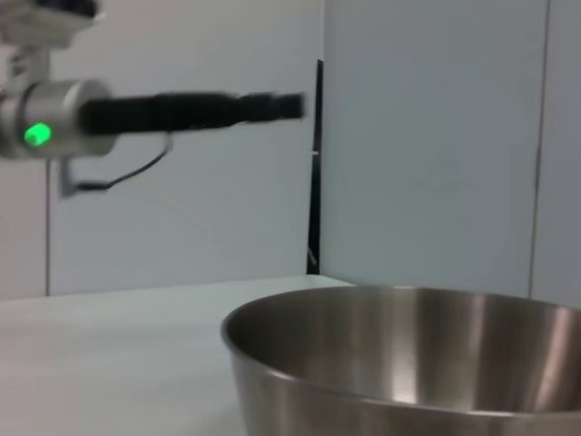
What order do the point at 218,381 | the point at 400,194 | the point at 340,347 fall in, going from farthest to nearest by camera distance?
the point at 400,194 → the point at 218,381 → the point at 340,347

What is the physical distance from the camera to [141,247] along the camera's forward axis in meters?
0.863

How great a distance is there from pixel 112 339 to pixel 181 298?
0.214 metres

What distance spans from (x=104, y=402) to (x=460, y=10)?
594 millimetres

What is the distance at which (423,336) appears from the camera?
395mm

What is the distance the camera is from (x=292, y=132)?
3.193 ft

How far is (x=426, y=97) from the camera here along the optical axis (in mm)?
803

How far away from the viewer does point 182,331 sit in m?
0.647

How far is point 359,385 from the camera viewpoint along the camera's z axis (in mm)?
383

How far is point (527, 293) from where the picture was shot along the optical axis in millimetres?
693

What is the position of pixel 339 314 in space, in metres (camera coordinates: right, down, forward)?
(0.032, 0.063, 0.397)

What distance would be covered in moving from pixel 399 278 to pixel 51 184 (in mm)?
482

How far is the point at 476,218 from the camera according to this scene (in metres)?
0.745

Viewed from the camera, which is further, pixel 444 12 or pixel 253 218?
pixel 253 218

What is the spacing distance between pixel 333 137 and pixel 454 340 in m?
0.634

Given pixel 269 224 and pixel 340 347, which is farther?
pixel 269 224

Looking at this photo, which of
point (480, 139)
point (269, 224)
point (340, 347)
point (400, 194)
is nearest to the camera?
point (340, 347)

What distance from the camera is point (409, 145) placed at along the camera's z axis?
83.3 cm

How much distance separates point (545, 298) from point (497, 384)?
0.348m

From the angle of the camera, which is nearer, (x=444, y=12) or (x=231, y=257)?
(x=444, y=12)

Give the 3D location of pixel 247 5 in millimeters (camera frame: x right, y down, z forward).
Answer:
(-63, -308, 900)

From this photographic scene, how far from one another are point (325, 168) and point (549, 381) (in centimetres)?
69.8

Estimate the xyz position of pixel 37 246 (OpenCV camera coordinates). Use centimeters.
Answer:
(-32.2, 3.6, 78.8)
